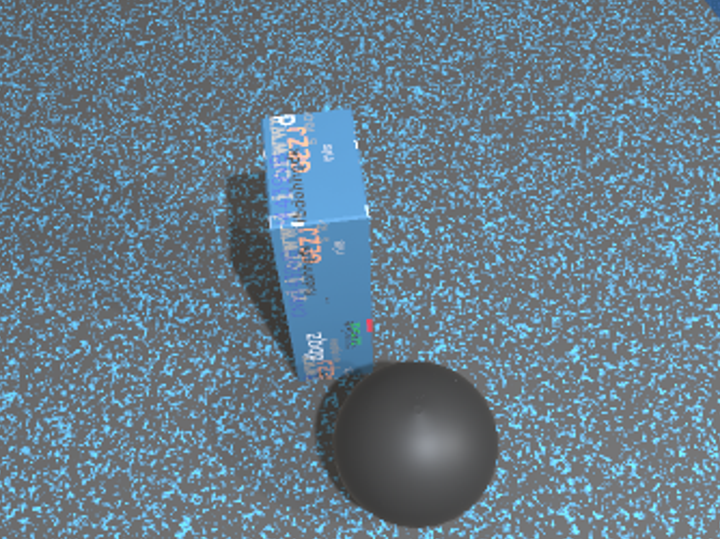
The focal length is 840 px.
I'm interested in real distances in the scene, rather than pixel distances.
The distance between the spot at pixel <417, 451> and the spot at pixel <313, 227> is 0.077 m.
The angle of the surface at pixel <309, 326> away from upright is 0°.
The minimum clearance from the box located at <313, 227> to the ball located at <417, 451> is 0.015 m.
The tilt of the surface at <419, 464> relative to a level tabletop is 36°.
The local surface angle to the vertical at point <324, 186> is 90°.
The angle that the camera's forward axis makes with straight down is 33°.
